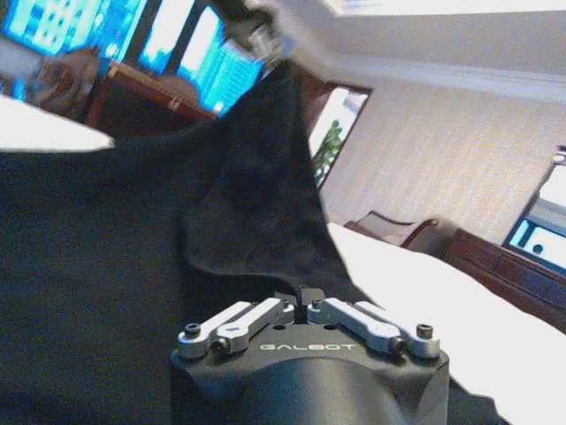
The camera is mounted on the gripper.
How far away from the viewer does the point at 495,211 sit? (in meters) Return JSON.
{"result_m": 3.10}
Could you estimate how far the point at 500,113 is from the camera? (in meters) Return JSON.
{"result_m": 3.28}
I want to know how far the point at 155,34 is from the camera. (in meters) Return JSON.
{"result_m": 3.42}
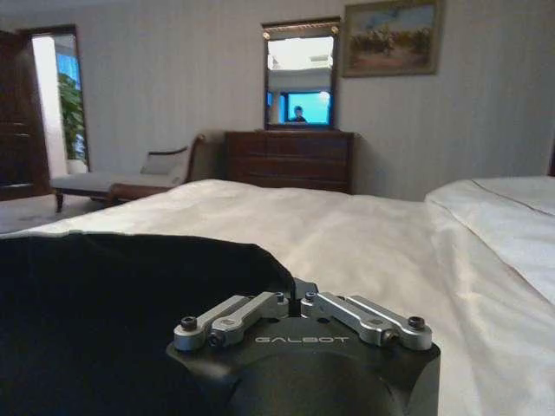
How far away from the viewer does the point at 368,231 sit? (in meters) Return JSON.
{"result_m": 0.74}
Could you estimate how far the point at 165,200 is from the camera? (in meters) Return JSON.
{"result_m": 1.11}
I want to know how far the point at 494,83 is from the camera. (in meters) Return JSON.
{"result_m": 2.68}
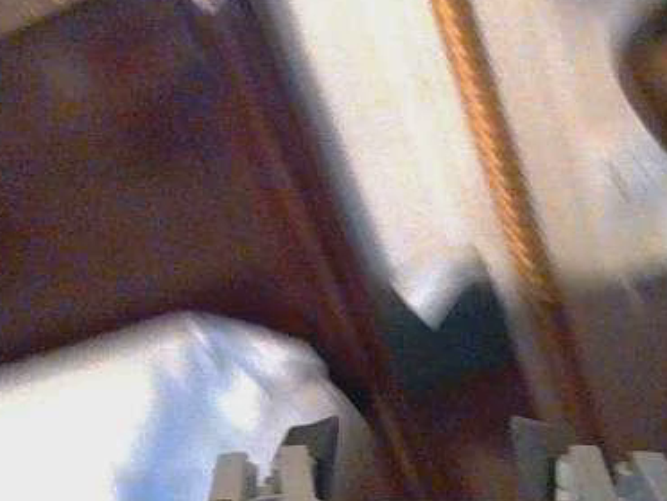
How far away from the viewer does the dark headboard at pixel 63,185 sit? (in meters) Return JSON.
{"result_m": 0.93}
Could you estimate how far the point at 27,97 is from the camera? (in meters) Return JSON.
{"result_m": 0.90}
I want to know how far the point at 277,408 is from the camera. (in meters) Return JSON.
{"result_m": 0.73}
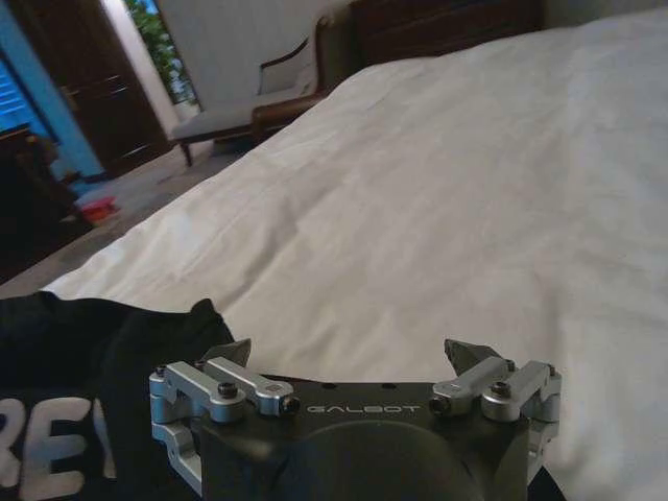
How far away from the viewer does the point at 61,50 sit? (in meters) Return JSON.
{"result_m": 3.76}
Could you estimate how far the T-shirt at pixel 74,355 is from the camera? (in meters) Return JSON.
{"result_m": 0.31}
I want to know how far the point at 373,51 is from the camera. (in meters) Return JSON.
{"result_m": 2.75}
